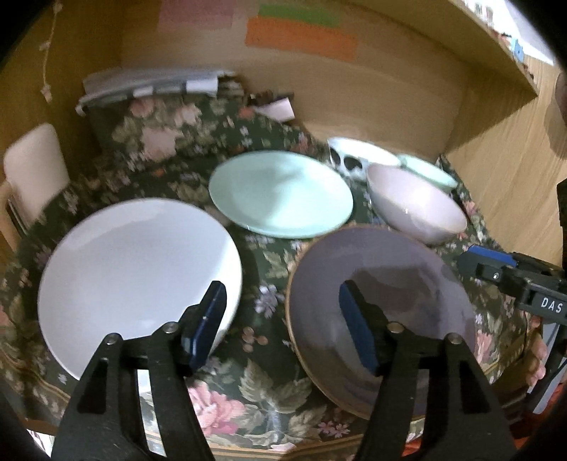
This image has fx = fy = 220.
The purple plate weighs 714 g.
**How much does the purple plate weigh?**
The purple plate weighs 714 g.

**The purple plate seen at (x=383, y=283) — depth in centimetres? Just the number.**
18

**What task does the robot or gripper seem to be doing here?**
Handling or sorting dishes

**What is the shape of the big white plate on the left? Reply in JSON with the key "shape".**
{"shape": "round"}

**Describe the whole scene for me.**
Several plates and bowls in white, pale mint, pinkish and dull purple sit on a dark cloth with a floral pattern. Behind them is a wooden wall, with a wooden shelf at the upper right. Black gripper fingers reach in from the bottom, and a black device with a blue part is at the right edge.

